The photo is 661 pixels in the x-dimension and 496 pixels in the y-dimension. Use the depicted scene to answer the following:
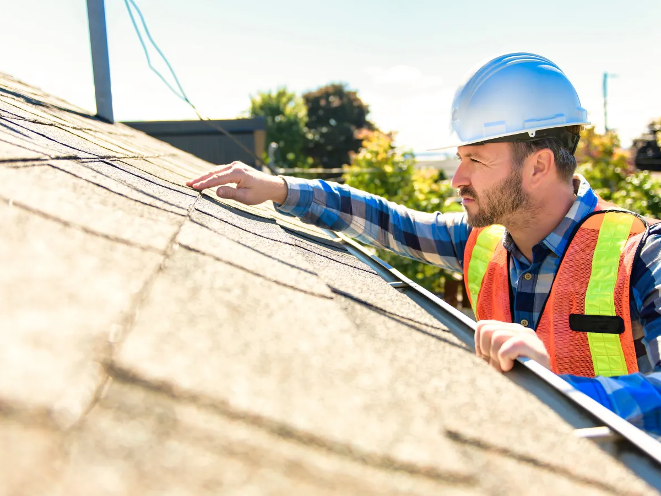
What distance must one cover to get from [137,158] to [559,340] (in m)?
2.07

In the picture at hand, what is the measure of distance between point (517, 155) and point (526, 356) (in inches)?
61.0

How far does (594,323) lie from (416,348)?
1.34 metres

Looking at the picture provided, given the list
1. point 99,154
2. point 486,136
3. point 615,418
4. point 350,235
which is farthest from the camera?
point 350,235

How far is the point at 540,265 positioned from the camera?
2.50 m

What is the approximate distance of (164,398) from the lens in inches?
21.6

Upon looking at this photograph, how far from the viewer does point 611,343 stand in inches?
78.6

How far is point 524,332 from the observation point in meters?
1.26

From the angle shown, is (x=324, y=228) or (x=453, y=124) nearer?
(x=453, y=124)

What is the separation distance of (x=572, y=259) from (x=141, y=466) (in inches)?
82.9

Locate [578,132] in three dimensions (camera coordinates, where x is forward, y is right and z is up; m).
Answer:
(2.61, 1.29, 0.60)

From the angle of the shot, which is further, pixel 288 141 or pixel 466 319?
pixel 288 141

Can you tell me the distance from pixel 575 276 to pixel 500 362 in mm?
1202

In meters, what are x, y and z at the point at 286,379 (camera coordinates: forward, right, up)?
(0.65, -0.06, -0.17)

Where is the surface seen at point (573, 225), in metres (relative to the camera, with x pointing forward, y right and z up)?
(2.41, 1.17, 0.11)

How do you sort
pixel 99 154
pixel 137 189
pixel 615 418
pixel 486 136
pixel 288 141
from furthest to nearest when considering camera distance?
1. pixel 288 141
2. pixel 486 136
3. pixel 99 154
4. pixel 137 189
5. pixel 615 418

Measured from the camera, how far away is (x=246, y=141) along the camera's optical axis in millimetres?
11310

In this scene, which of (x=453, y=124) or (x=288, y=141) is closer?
(x=453, y=124)

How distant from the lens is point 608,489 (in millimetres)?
664

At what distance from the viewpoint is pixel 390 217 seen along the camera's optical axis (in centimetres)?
321

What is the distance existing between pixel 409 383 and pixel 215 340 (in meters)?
0.31

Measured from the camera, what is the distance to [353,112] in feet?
138

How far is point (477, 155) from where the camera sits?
2558 mm
